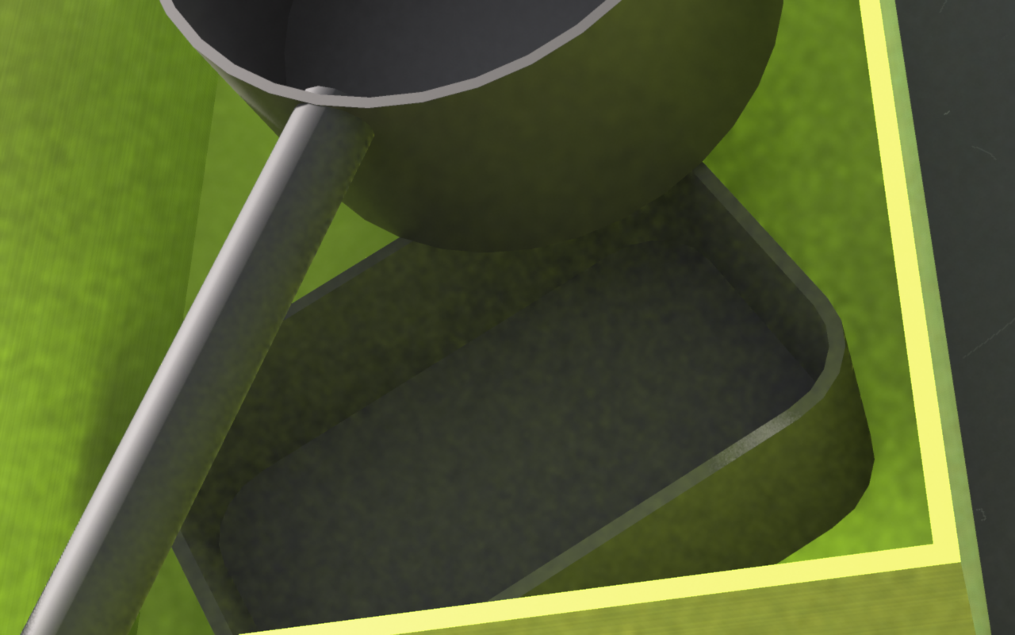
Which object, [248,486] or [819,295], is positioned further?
[248,486]

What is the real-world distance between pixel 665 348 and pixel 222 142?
21.0 cm

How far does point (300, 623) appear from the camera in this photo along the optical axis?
584 millimetres

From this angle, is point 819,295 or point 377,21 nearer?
point 819,295

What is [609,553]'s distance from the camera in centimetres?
51.0

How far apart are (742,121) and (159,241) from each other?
0.668 ft

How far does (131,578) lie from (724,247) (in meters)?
0.228

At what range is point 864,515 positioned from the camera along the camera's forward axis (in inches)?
21.84

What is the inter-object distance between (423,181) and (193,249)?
18.4cm

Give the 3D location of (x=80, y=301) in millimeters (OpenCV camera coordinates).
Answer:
(-132, -5, 602)

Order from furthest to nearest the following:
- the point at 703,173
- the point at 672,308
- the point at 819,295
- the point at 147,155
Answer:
the point at 147,155
the point at 672,308
the point at 703,173
the point at 819,295

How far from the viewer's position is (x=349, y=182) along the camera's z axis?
0.504m

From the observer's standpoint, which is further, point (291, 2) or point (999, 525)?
point (291, 2)

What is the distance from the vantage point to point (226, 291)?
1.557 ft

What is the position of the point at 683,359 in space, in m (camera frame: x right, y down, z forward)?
(0.054, 0.013, 0.602)

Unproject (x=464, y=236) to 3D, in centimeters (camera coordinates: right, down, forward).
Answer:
(-1.3, -2.4, 57.1)

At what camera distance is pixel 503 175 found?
53.2 cm

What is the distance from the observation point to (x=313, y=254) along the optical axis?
49.3cm

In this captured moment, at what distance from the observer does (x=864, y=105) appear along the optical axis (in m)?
0.646

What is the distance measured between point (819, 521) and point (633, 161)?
0.114 m

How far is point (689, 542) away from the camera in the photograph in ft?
1.722

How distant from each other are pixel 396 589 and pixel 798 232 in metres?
0.171

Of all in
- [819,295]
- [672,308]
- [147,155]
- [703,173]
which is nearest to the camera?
[819,295]
